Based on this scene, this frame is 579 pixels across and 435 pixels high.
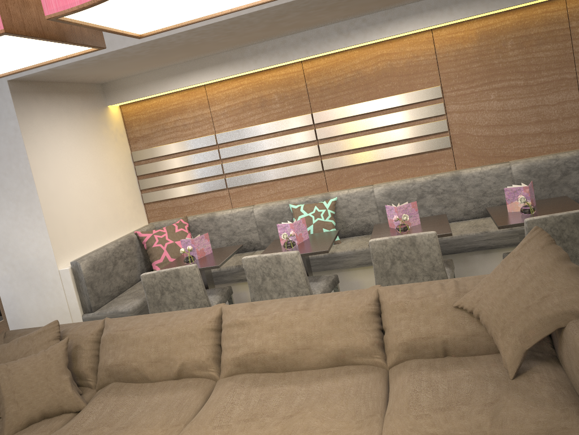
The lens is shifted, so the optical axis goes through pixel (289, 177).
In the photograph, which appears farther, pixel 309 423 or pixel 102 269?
pixel 102 269

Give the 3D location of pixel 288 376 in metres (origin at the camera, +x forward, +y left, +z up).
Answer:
(2.23, 0.01, -0.88)

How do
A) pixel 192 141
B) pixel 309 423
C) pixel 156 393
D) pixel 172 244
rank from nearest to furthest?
pixel 309 423 → pixel 156 393 → pixel 172 244 → pixel 192 141

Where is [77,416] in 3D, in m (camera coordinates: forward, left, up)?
(2.29, 0.97, -1.09)

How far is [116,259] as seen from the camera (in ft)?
13.0

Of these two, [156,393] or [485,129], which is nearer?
[156,393]

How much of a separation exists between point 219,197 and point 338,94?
4.70 ft

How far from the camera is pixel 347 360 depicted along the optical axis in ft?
7.21

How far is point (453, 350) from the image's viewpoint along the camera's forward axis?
207 cm

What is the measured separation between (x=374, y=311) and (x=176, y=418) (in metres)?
0.96

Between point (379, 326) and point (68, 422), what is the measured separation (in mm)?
1472

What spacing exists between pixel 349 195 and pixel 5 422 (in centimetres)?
276

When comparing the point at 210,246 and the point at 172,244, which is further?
the point at 172,244

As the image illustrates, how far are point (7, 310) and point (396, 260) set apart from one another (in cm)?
292

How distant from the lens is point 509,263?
195 cm

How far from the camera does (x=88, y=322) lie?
287 centimetres

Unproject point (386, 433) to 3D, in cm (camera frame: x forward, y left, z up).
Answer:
(174, -34, -89)

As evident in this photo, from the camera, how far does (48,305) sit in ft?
12.0

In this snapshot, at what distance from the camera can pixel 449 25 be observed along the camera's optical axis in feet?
12.8

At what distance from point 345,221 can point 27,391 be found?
8.46 feet

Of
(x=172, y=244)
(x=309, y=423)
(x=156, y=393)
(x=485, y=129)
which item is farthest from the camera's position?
(x=172, y=244)

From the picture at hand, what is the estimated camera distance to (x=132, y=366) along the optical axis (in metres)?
2.44

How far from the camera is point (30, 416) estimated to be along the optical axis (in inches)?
89.5
